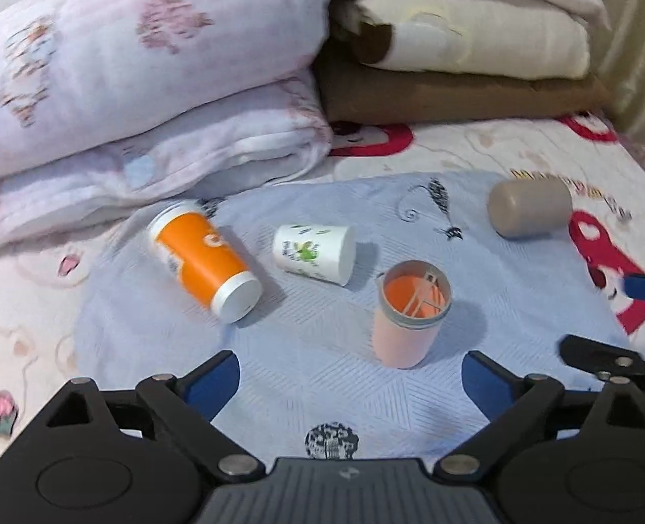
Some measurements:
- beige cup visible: yes
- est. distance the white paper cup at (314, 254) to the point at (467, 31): 446 mm
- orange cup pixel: (206, 261)
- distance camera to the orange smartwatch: can't see any orange smartwatch
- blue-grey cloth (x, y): (292, 360)
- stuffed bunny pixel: stuffed bunny not found
